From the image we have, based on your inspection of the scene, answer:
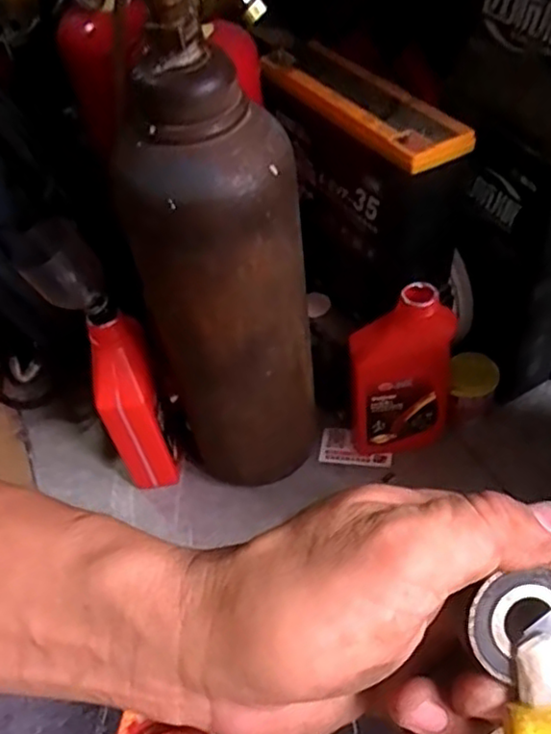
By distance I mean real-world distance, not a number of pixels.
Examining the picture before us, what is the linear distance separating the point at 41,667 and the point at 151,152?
1.318 feet

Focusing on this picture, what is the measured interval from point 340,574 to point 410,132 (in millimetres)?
561

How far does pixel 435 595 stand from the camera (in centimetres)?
18.0

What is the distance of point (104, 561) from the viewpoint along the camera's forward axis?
0.20m

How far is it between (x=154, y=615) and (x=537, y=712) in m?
0.12

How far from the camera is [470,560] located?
0.18m

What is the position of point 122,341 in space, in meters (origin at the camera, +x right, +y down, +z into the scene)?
(-0.159, -0.023, 0.719)

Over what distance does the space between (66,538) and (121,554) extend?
0.02 m

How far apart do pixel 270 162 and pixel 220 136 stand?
41mm

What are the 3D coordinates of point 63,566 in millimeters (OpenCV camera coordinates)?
(-67, 63, 209)

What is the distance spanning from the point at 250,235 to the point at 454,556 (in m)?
0.41

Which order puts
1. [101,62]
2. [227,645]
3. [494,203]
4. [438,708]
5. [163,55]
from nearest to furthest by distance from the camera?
[227,645], [438,708], [163,55], [494,203], [101,62]

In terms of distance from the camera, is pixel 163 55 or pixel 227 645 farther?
pixel 163 55

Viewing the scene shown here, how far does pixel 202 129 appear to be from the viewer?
516 millimetres

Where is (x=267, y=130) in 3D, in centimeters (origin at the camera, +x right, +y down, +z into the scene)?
(-0.5, -17.9, 54.8)

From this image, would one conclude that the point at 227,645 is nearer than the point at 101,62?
Yes

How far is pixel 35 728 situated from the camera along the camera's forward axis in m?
0.28

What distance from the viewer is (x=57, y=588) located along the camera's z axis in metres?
0.21

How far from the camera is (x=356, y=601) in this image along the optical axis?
0.17 m

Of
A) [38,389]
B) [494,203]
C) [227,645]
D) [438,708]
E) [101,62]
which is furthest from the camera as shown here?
[38,389]

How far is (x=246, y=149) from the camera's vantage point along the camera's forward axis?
528 mm

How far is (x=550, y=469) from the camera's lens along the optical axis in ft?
2.55

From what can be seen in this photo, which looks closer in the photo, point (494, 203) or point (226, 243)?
point (226, 243)
